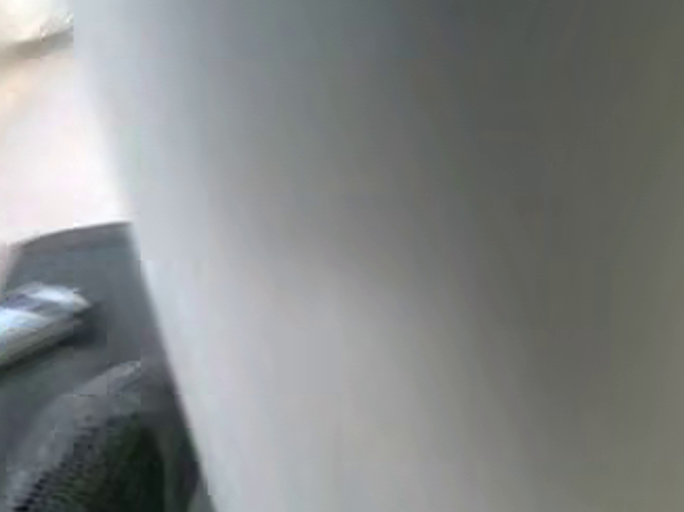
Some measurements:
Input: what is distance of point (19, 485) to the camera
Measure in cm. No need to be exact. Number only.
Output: 7
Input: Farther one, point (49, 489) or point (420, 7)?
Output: point (49, 489)
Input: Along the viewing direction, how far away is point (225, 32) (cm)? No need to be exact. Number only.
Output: 4
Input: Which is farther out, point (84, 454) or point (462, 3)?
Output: point (84, 454)
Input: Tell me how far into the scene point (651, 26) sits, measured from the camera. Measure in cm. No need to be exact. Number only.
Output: 4
